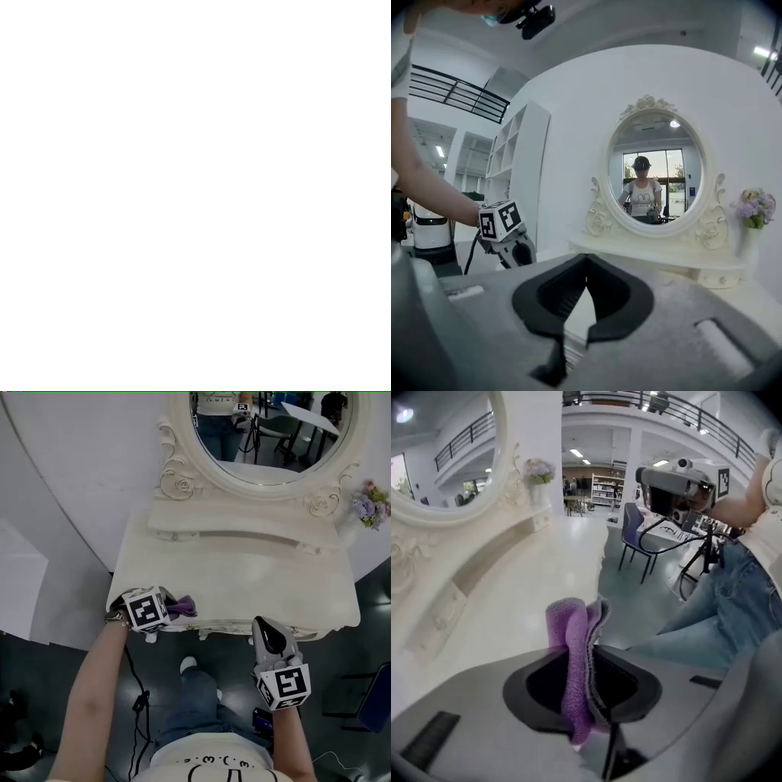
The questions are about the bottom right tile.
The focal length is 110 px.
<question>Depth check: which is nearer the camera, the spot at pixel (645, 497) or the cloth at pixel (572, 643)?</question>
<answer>The cloth at pixel (572, 643).</answer>
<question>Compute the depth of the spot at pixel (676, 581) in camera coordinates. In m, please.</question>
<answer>1.505 m.</answer>
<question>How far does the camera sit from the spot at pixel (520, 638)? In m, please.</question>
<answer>0.170 m.</answer>
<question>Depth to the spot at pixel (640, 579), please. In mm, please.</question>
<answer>1469 mm.</answer>
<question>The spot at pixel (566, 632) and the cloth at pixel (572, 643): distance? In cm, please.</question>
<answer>1.2 cm.</answer>
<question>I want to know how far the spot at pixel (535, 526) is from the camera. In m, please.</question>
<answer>0.448 m.</answer>
